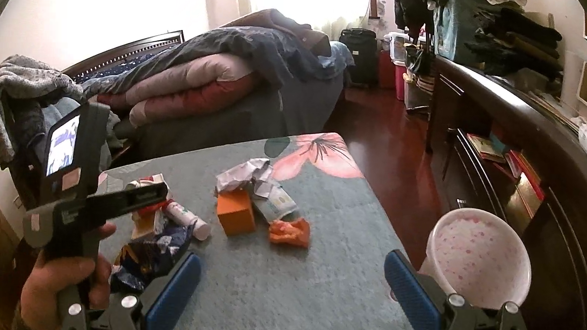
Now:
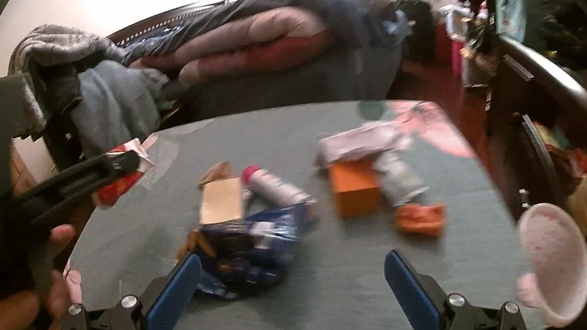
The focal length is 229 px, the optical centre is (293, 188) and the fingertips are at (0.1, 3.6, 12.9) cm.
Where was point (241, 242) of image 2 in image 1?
[153, 250]
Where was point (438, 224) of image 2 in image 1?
[296, 236]
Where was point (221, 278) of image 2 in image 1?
[142, 278]
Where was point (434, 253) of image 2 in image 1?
[299, 258]
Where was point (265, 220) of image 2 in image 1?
[167, 234]
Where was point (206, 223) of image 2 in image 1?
[133, 238]
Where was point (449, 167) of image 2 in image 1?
[333, 188]
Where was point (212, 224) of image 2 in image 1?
[136, 239]
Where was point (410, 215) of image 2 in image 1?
[275, 229]
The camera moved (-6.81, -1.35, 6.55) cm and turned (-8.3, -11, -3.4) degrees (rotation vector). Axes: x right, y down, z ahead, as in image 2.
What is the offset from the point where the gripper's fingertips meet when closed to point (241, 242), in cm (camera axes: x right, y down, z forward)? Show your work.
Same point in image 1: (153, 250)
Lens distortion: too large to triangulate
Estimated depth ≈ 15.9 cm
Right of the camera ≈ -3.8 cm
Down from the camera ≈ 3.9 cm
Offset = (right, down, depth) − fingertips = (-3.8, 3.9, 15.9) − (0.1, 3.6, 12.9) = (-3.9, 0.3, 3.0) cm
Is that point where the fingertips would close? no
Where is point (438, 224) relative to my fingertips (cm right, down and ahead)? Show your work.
Same point in image 1: (296, 236)
Lens distortion: too large to triangulate
Estimated depth ≈ 15.1 cm
Right of the camera ≈ 11.3 cm
Down from the camera ≈ 2.9 cm
Offset = (right, down, depth) − fingertips = (11.3, 2.9, 15.1) − (0.1, 3.6, 12.9) = (11.2, -0.7, 2.2) cm
Is that point where the fingertips would close? no
